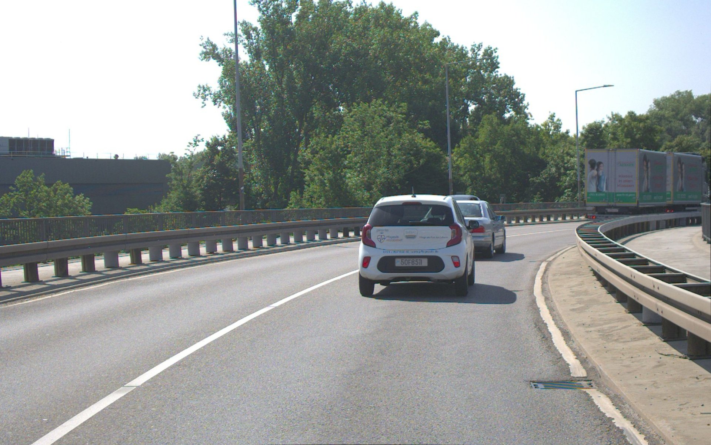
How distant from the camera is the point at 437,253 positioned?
58.3 feet

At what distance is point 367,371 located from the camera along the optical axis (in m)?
11.0

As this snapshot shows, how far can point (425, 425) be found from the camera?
27.8 feet

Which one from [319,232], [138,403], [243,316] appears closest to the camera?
[138,403]

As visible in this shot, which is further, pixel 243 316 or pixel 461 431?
pixel 243 316

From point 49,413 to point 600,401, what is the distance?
3935 mm

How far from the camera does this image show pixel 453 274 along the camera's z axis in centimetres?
1775

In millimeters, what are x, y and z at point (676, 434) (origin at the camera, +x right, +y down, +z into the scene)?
(1975, 1314, 7752)

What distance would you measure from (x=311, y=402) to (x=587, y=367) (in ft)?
9.17

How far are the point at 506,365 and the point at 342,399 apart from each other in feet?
7.97

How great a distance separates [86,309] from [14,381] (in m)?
6.47

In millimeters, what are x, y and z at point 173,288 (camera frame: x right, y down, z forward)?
(-2866, 1116, 20183)

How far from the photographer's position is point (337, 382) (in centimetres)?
1034

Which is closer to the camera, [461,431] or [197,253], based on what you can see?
[461,431]

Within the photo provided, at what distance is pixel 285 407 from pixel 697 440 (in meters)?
2.99

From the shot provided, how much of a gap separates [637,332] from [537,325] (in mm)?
1950

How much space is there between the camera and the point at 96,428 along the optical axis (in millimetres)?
8229

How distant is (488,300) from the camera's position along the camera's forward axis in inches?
712

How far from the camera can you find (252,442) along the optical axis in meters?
7.91

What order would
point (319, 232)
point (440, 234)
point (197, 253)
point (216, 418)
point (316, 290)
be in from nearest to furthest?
point (216, 418), point (440, 234), point (316, 290), point (197, 253), point (319, 232)

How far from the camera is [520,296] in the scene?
61.9 feet

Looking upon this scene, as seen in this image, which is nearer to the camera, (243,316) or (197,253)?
(243,316)

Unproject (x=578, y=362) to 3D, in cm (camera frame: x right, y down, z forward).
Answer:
(203, 129, 1142)
